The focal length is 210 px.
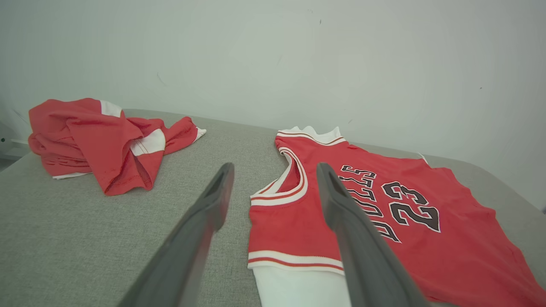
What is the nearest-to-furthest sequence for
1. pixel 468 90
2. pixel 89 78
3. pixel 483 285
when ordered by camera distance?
1. pixel 483 285
2. pixel 89 78
3. pixel 468 90

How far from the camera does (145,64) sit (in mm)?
538

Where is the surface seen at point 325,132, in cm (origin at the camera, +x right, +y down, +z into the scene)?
(16.7, -4.9, 66.5)

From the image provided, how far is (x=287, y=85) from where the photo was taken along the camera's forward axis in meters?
0.583

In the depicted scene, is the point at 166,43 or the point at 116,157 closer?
the point at 116,157

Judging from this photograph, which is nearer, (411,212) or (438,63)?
(411,212)

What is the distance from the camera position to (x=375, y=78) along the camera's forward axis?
1.918ft

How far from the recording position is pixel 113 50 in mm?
516

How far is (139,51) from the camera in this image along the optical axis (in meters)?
0.522

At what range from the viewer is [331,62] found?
55.7 centimetres

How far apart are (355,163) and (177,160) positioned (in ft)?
1.010

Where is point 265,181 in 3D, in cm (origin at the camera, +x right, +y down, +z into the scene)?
(-1.1, 4.8, 30.2)

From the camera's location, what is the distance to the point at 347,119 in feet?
2.120

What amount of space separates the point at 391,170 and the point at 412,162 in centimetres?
7.7

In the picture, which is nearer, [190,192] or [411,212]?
[190,192]

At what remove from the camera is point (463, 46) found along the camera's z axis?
54.7cm

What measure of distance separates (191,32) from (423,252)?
0.620 m

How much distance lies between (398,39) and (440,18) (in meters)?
0.114

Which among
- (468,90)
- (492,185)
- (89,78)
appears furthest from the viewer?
(468,90)

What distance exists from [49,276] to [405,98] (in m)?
0.789

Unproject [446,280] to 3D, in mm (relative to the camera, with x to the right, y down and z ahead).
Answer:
(200, 153, 230)

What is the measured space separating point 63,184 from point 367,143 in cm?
73.1

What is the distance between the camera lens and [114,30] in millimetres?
493
